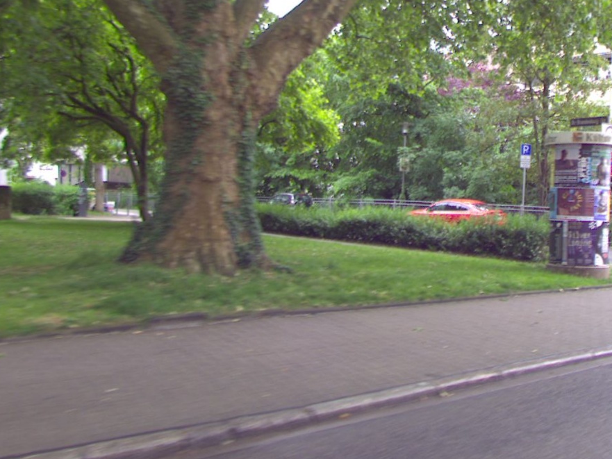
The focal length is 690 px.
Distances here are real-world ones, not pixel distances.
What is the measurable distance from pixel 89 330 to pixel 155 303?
36.1 inches

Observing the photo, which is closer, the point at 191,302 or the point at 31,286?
the point at 191,302

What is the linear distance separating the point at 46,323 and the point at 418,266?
7185 millimetres

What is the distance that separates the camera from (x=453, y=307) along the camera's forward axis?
362 inches

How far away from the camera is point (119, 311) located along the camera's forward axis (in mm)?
7722

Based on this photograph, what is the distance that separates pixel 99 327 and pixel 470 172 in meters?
23.4

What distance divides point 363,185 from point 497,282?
23250 millimetres

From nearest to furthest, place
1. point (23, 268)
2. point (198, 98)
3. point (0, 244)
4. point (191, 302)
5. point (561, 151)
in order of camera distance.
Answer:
point (191, 302) → point (198, 98) → point (23, 268) → point (561, 151) → point (0, 244)

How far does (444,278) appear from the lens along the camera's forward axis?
11.0 metres

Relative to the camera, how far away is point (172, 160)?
9.94 meters

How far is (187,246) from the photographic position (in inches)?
386

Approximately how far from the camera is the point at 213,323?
7.77 metres

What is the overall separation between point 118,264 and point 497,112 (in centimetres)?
1994

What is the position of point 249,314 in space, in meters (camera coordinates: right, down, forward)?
(-0.63, 0.95, 8.17)

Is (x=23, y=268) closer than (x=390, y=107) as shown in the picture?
Yes

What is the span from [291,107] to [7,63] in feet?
28.0

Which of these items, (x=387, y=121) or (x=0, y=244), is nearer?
(x=0, y=244)

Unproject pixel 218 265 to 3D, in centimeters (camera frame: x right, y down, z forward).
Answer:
(-118, 48, 985)

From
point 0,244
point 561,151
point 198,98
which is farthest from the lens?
point 0,244

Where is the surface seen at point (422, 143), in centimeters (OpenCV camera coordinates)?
(589, -418, 3416)

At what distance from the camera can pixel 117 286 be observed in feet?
28.7

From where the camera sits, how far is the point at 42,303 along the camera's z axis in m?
7.94

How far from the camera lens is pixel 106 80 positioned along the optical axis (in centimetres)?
2479
